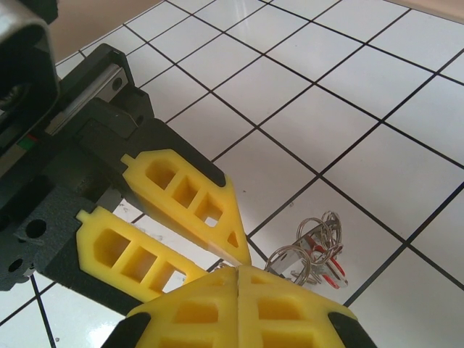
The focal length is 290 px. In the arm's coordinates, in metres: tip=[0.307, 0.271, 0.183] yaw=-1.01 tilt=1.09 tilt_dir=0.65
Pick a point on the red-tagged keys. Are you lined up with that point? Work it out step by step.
Red-tagged keys: pixel (325, 270)
Spot straight below the gripper: (274, 339)
Gap right in the image ~ 0.047 m
Gap up in the image ~ 0.049 m
Image right, in the arm's axes = (cos(yaw), sin(yaw)) = (cos(-1.01), sin(-1.01)) = (0.532, -0.847)
Image up, in the arm's axes = (-sin(yaw), cos(yaw)) = (0.847, 0.532)
Move = gap right * image right + gap up * image up = 0.047 * (0.532, -0.847) + 0.049 * (0.847, 0.532) = (0.067, -0.014) m
Target = tip + move = (0.307, 0.271) + (0.067, -0.014) = (0.374, 0.257) m
Length of the move = sqrt(0.067**2 + (-0.014)**2) = 0.068 m
Lined up (within 0.02 m)? 0.068 >= 0.02, so no
